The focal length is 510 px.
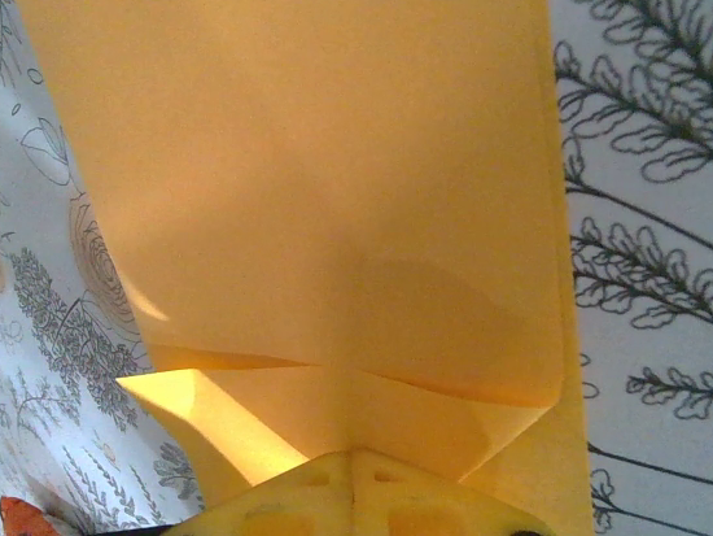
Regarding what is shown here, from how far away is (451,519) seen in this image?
0.227 ft

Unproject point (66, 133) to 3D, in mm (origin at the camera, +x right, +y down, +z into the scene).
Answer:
(-68, -31, 117)

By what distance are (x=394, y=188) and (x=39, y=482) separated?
314 mm

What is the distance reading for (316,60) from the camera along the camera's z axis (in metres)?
0.07

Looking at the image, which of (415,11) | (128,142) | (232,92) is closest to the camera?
(415,11)

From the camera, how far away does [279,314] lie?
0.298 feet

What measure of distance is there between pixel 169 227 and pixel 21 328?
13.9 cm

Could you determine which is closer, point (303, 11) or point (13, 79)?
point (303, 11)

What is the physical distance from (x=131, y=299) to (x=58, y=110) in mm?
46

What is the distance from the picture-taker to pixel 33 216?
0.490 ft

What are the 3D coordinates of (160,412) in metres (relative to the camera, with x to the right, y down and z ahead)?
(-0.052, 0.038, 0.132)

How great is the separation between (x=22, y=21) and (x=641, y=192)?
0.13m

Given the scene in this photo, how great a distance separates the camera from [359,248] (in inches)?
2.93

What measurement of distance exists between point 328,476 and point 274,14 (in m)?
0.07

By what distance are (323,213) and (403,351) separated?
0.078ft

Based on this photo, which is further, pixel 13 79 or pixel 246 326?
pixel 13 79

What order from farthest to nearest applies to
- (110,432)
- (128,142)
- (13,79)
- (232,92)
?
(110,432), (13,79), (128,142), (232,92)

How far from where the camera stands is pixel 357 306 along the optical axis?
0.258 feet

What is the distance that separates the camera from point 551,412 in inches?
2.52

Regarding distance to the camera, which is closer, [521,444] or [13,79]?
[521,444]

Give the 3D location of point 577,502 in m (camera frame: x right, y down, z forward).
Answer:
(0.029, 0.031, 0.066)

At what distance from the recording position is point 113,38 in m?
0.09

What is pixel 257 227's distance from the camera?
0.09m
